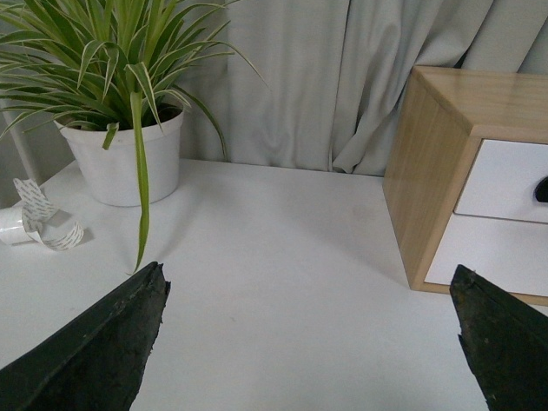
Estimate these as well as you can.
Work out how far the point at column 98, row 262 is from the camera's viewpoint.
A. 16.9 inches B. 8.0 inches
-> A.
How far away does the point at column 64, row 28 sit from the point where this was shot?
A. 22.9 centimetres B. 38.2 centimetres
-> B.
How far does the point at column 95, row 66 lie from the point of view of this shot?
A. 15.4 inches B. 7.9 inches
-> A.
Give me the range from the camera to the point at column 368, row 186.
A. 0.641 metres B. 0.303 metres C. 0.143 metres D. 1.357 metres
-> A.
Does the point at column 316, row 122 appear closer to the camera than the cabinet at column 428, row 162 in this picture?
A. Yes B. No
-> B.
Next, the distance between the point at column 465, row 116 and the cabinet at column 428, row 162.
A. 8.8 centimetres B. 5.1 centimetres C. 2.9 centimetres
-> A.
